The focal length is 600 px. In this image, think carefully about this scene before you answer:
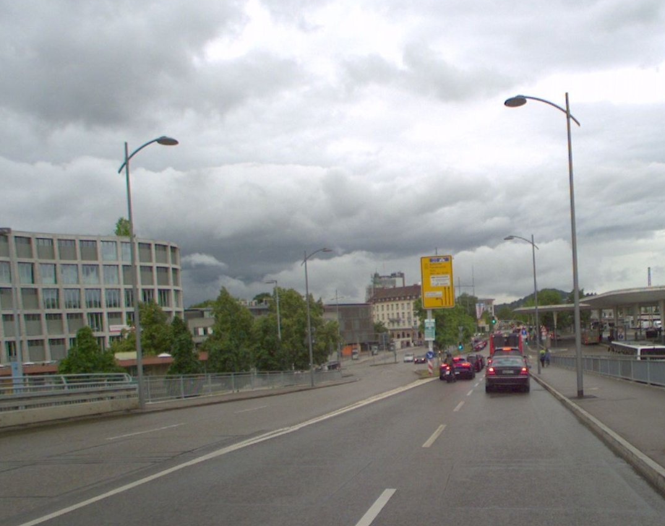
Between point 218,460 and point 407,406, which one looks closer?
point 218,460

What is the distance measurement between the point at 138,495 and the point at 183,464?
1.74m

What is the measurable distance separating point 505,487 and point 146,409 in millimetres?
15999

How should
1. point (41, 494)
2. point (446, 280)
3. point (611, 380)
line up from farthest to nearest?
point (446, 280) > point (611, 380) > point (41, 494)

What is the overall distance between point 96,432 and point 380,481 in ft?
29.8

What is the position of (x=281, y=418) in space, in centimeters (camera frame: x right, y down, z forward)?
(-118, 384, 1501)

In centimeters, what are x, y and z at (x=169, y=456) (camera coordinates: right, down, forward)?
(-236, 285, 908)

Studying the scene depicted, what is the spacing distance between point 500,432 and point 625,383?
38.0ft

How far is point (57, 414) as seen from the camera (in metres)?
16.2

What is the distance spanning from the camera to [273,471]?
773 cm

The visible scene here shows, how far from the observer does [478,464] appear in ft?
25.1

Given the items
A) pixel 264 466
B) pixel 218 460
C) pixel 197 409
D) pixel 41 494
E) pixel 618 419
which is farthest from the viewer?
pixel 197 409

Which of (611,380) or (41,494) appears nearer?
(41,494)

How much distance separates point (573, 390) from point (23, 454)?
1492cm

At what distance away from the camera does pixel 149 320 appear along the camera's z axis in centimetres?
7250

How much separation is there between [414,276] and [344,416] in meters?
29.7

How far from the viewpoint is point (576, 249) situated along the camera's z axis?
16475 mm

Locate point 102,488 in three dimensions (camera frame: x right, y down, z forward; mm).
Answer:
(-2607, 2604, 7165)

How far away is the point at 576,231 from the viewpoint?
16.5 metres

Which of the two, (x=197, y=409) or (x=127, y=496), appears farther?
(x=197, y=409)

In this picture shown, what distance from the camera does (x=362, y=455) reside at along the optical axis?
336 inches

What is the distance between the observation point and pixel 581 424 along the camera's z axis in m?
11.3

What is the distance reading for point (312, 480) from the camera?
6936mm
